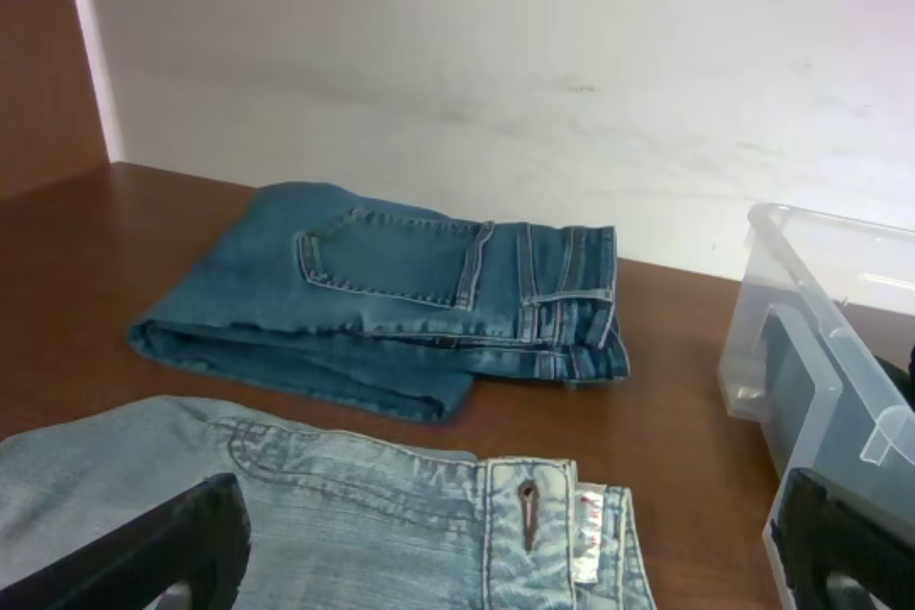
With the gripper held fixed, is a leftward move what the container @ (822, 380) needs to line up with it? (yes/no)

Yes

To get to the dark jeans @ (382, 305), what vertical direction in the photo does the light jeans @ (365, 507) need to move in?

up

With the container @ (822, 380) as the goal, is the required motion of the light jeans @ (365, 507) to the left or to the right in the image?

right

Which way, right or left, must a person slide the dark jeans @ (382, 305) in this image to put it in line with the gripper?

right

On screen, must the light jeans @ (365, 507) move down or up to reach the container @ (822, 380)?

up

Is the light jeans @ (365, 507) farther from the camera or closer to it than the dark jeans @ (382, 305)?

closer

